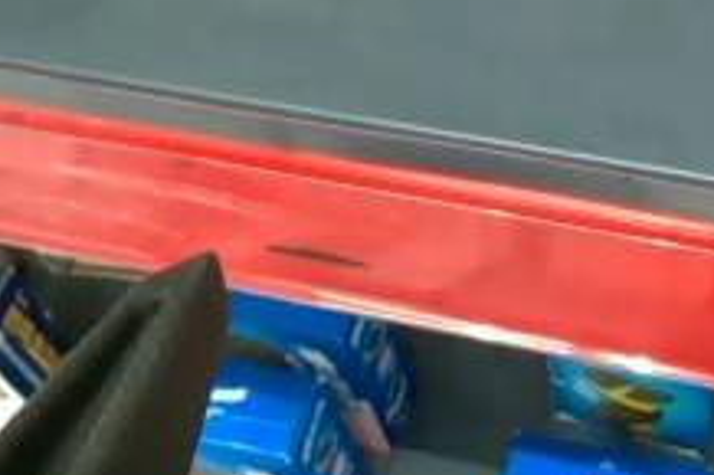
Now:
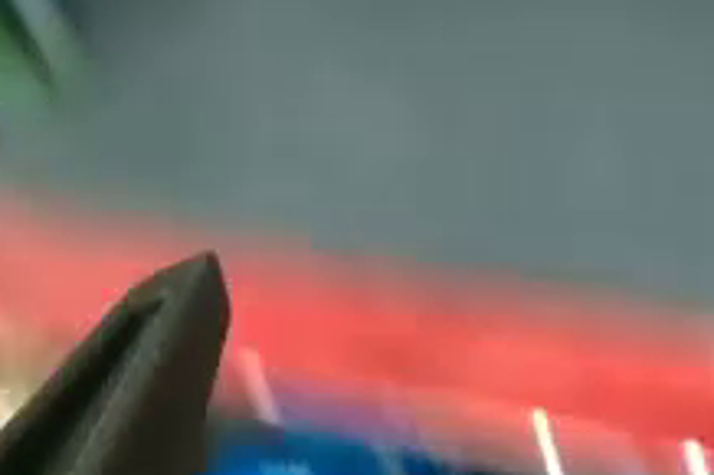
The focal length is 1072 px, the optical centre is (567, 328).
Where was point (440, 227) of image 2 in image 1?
[355, 92]
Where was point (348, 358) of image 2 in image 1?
[250, 241]
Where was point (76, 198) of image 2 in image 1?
out of view
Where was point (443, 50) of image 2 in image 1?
out of view
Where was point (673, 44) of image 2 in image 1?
out of view
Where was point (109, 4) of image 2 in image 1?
out of view
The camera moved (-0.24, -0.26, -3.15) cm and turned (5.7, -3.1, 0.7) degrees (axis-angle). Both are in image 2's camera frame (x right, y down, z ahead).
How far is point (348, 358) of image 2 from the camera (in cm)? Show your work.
Match in image 1: (250, 241)
Lens distortion: small
With the camera's turn undone = (250, 241) rotated by (-5.7, 3.1, -0.7) degrees = (313, 352)
Disparity in x = 313 − 348 = -35 px
Pixels from centre = 313 − 567 = -254 px
Depth = (focal length × move right − pixels from centre × move ahead) / disparity = (1072 × (-0.24) − (-254) × (-3.15)) / (-35) = (-257.28 − 800.1) / (-35) = -1057.38 / (-35) = 30.2 cm
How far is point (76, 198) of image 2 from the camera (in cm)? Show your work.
Match in image 1: out of view, so can't triangulate
Depth ≈ 31.3 cm
